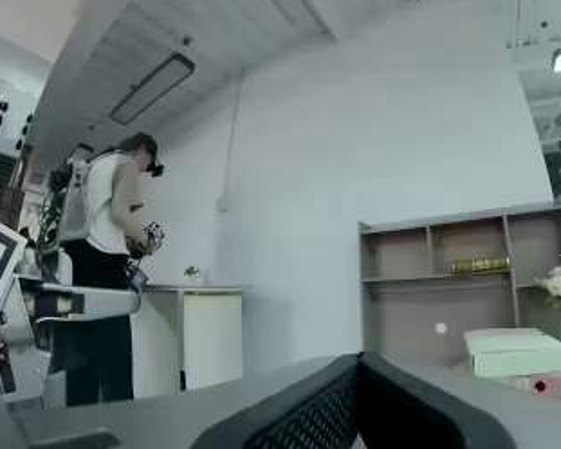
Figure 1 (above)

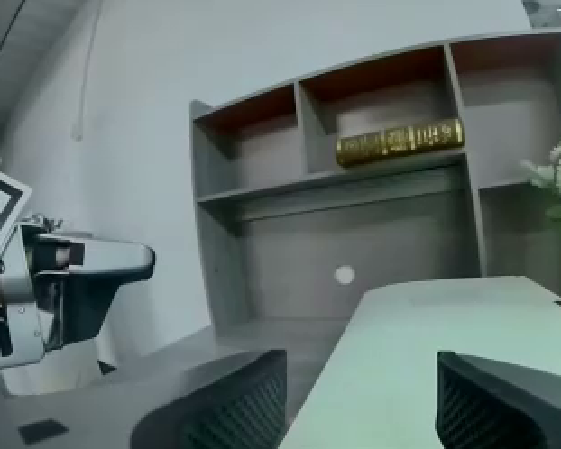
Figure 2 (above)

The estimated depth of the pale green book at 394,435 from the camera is 11 cm.
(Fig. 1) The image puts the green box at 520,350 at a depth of 44 cm.
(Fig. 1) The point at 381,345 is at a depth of 112 cm.
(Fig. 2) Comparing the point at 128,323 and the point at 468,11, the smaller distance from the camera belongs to the point at 468,11.
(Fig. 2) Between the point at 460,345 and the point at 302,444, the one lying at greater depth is the point at 460,345.
